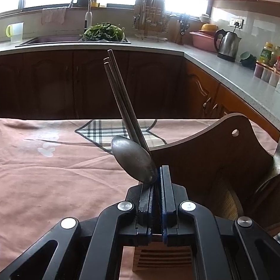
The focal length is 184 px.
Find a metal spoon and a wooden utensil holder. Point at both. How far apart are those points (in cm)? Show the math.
Metal spoon: at (134, 158), depth ≈ 10.3 cm
Wooden utensil holder: at (223, 167), depth ≈ 15.4 cm
Offset across the image ≈ 7.6 cm
Depth offset = 15.4 - 10.3 = 5.1 cm
Straight-line distance = sqrt(offset across the image^2 + depth offset^2) = sqrt(7.6^2 + 5.1^2) = 9.2 cm
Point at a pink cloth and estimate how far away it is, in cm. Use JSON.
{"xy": [30, 167], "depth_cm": 25.8}
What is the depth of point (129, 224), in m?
0.074
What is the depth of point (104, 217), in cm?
7.1
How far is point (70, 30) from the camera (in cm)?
130.0
